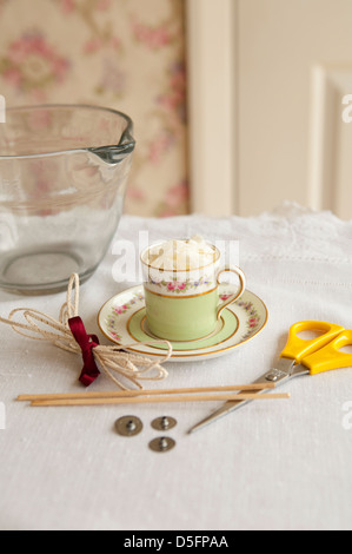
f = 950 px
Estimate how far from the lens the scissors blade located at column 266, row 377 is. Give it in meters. 0.666 m
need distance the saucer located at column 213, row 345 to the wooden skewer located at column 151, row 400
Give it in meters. 0.074 m
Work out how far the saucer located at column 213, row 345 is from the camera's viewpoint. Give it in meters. 0.701 m
